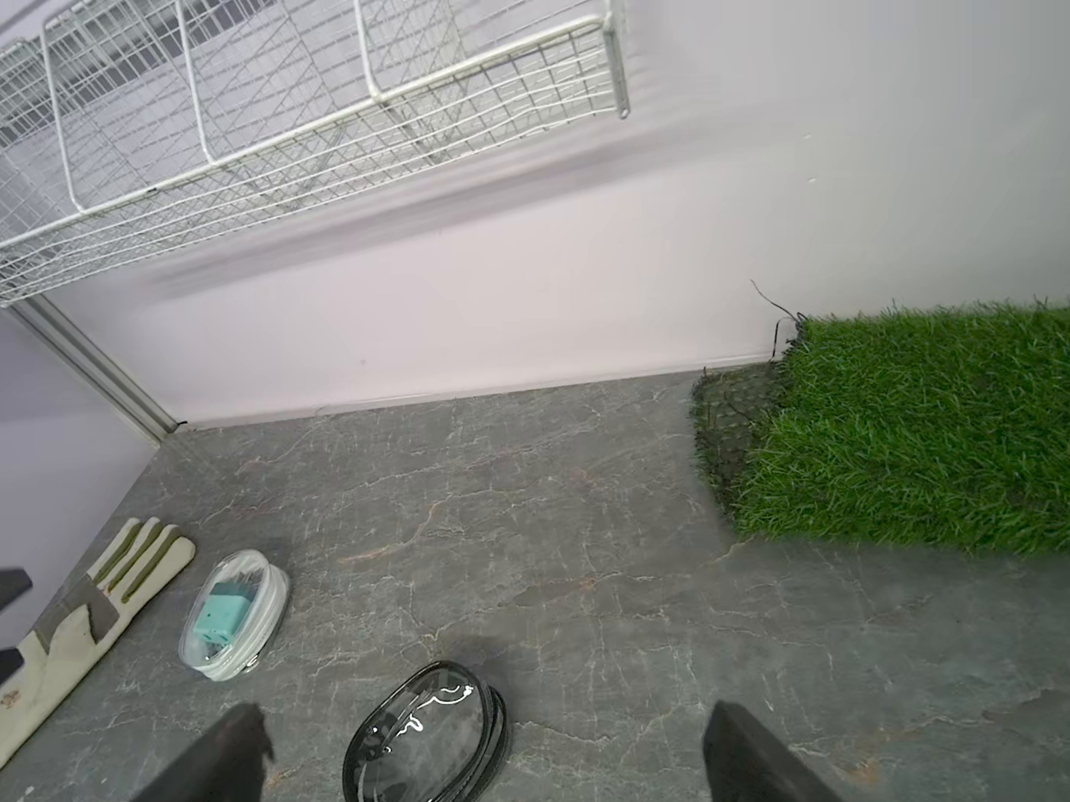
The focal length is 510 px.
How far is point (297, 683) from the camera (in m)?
0.424
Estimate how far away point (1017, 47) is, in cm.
28.5
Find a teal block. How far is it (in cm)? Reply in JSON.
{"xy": [223, 618], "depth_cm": 45.1}
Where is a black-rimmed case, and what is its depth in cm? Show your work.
Location: (425, 755)
Edges: (370, 713), (477, 798)
Size in the image = √((477 − 370)² + (798 − 713)²) = 137 px
Actual size ≈ 9.1 cm
Distance = focal length × actual size / size in the image = 510 × 9.1 / 137 = 33.9 cm
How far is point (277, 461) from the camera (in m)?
0.626
